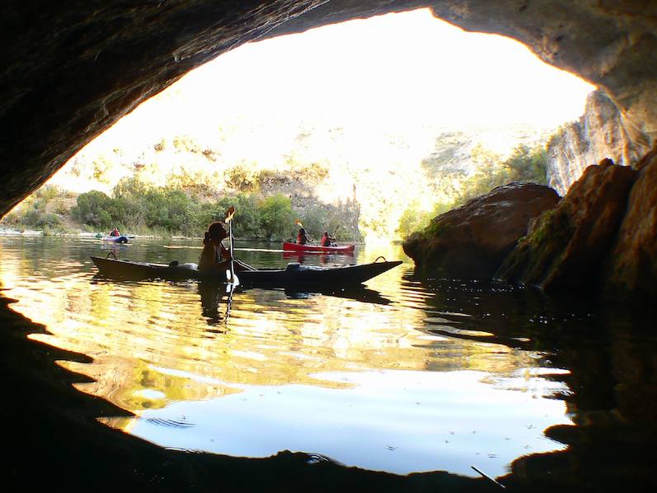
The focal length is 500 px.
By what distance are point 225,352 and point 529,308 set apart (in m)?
5.35

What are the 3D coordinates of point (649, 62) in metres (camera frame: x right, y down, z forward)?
(6.74, -3.86, 10.55)

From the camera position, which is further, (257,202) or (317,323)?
(257,202)

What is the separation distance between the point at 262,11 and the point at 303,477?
5.91 m

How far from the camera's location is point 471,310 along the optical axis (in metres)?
7.23

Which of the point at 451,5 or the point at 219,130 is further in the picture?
the point at 219,130

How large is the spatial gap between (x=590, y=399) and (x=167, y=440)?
2.55 meters

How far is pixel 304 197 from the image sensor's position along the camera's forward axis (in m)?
61.4

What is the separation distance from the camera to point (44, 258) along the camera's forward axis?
42.7ft

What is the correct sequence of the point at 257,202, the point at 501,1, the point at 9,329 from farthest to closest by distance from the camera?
the point at 257,202 > the point at 501,1 > the point at 9,329

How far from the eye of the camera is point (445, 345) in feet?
15.3

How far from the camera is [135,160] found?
189ft

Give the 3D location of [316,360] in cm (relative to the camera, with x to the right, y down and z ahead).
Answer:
(-9, 89, 388)

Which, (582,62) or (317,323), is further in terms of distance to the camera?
(582,62)

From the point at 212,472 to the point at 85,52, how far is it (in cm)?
411

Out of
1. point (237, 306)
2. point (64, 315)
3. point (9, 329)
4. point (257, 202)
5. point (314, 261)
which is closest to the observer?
point (9, 329)

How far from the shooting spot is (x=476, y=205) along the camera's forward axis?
14700 mm

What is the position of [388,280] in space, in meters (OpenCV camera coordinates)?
(1.42, 0.81, 11.73)

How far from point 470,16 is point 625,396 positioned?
10.8 m

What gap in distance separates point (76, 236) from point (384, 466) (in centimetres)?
3350

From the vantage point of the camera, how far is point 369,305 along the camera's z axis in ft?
24.2

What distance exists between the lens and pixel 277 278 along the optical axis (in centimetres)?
905

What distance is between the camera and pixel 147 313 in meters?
5.57
